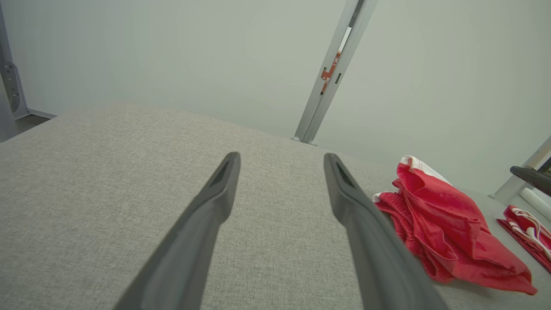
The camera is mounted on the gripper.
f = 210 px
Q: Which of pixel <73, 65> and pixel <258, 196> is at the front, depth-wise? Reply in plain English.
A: Between pixel <73, 65> and pixel <258, 196>, the lens is nearest to pixel <258, 196>.
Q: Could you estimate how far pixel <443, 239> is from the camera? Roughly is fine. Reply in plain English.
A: In camera coordinates, pixel <443, 239> has a depth of 24 cm.
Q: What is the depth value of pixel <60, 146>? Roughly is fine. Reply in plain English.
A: From the viewpoint of this photo, pixel <60, 146> is 26 cm away.
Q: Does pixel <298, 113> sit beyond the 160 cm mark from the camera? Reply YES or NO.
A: NO
